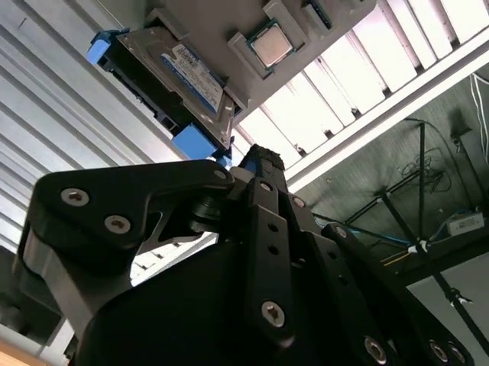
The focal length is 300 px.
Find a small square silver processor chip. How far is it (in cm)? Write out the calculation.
Position in the image: (270, 46)
Edge pixels: (257, 55), (286, 35)
Size in the image = sqrt((286 - 257)**2 + (55 - 35)**2) = 35 px
True size ~ 3.4 cm
Distance from the camera = focal length * true size / size in the image = 300 * 3.4 / 35 = 29.1 cm
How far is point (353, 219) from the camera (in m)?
1.353
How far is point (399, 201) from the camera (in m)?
1.406
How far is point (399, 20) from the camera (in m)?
0.311
